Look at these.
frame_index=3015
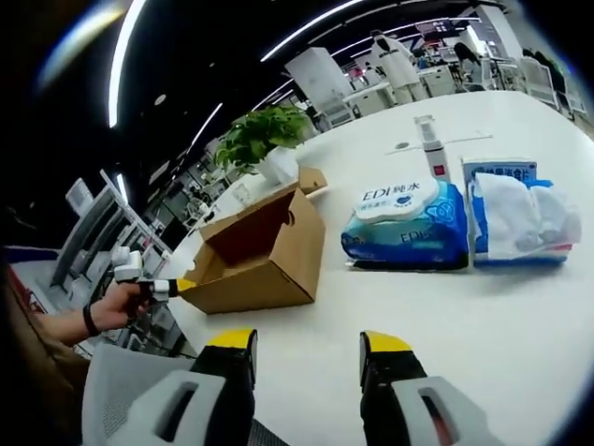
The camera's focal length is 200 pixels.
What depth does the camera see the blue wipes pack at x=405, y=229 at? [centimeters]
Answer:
Around 17.4 centimeters.
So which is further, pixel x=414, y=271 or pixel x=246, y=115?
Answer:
Pixel x=246, y=115.
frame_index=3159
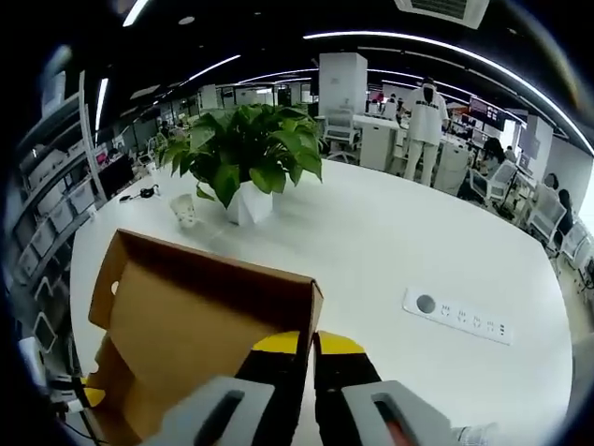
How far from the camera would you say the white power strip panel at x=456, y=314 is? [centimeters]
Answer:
Around 25.1 centimeters.
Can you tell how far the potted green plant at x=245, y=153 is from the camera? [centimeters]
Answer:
Around 37.6 centimeters.
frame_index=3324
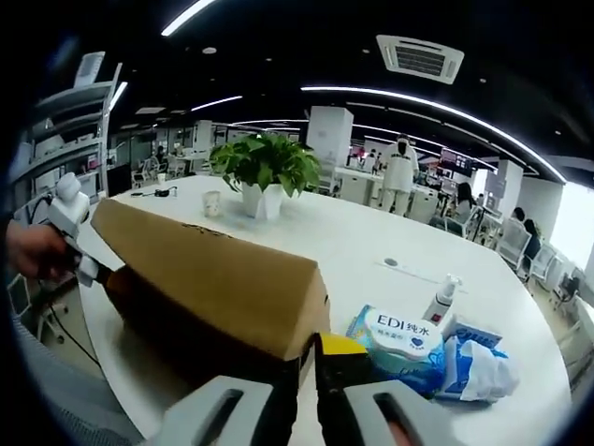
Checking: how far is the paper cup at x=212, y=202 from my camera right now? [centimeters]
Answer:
Around 66.4 centimeters.
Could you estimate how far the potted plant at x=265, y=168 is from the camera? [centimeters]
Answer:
Around 54.5 centimeters.
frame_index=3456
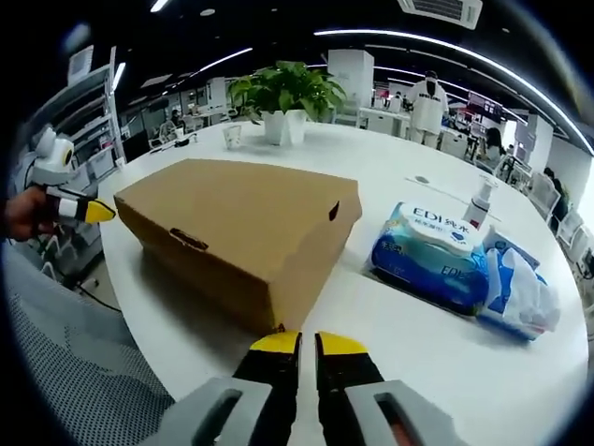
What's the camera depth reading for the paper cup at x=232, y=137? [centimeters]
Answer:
Around 63.4 centimeters.
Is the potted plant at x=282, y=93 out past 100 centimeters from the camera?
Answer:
No.
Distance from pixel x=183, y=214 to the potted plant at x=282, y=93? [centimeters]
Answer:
Around 49.1 centimeters.
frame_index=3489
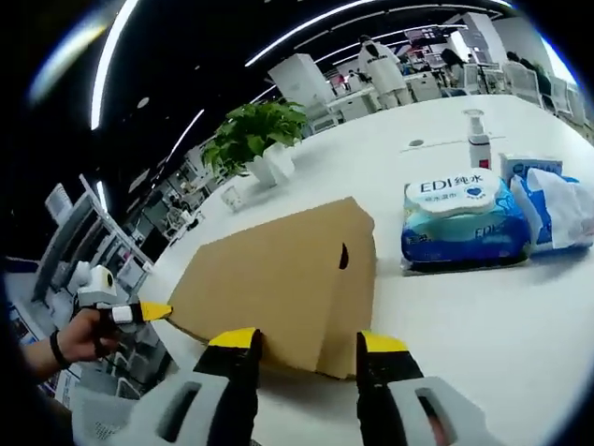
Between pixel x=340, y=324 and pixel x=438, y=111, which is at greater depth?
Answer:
Pixel x=438, y=111.
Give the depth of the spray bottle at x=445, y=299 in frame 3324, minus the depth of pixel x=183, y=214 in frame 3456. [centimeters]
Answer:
8.3 centimeters.
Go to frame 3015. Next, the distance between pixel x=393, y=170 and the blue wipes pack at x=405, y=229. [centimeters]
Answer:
Around 24.5 centimeters.
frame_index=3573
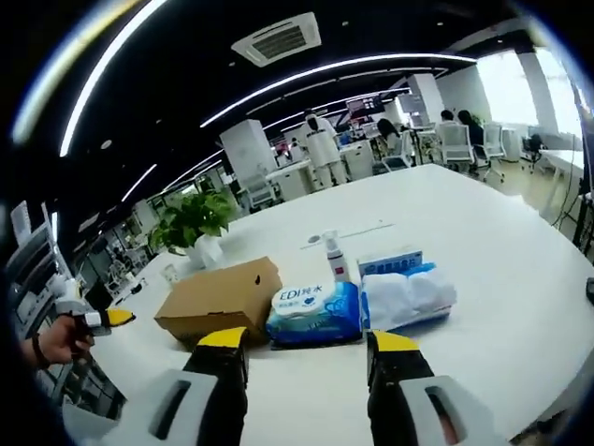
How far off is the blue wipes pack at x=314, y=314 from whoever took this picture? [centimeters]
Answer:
Around 25.4 centimeters.
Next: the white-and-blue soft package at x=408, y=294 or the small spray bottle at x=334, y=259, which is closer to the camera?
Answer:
The white-and-blue soft package.
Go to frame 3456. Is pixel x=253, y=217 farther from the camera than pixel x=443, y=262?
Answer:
No.
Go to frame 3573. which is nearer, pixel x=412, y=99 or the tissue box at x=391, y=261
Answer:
The tissue box at x=391, y=261.
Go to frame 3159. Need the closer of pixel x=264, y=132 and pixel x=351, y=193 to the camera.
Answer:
Pixel x=264, y=132.
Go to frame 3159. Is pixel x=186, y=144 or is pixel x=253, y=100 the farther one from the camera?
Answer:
Pixel x=253, y=100.
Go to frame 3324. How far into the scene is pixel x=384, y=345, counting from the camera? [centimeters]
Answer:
Around 17.3 centimeters.
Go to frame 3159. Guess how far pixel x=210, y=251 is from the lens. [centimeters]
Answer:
Around 43.1 centimeters.
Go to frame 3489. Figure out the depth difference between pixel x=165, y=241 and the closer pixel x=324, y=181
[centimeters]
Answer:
Around 170.2 centimeters.
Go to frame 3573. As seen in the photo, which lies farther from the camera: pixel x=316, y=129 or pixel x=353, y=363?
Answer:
Pixel x=316, y=129.
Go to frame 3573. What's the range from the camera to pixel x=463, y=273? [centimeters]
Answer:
Around 25.3 centimeters.
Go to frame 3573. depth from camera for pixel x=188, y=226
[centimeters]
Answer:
Around 65.3 centimeters.
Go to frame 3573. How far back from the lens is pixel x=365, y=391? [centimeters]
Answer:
Around 16.7 centimeters.
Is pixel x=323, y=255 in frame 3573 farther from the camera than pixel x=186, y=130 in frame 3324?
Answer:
No.
